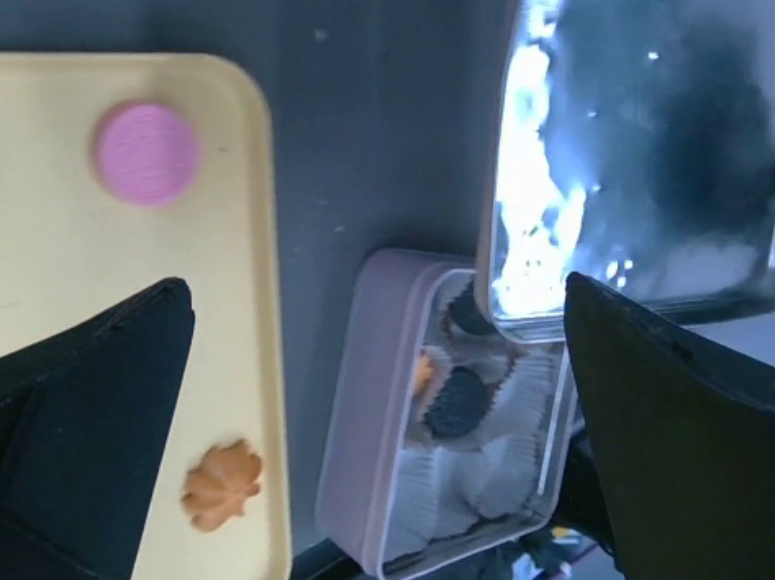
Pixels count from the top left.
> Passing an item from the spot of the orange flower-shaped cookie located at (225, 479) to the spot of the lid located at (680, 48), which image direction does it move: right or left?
Right
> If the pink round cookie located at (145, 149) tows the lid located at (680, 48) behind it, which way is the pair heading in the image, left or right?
Left
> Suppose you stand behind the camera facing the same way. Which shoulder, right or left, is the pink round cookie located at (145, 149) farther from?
Right
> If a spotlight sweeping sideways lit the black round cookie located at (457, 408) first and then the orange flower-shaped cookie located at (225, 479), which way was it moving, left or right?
Left
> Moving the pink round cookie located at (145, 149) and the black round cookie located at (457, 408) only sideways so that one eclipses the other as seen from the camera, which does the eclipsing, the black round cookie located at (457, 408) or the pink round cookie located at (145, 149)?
The pink round cookie
